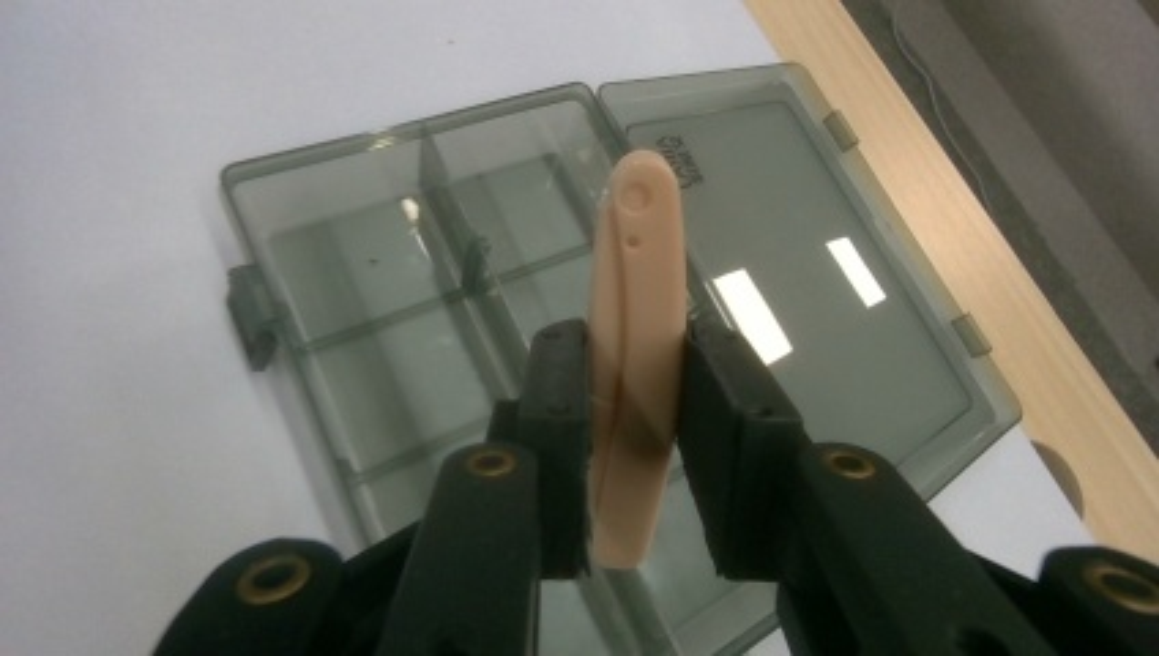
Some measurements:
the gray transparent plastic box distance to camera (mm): 223
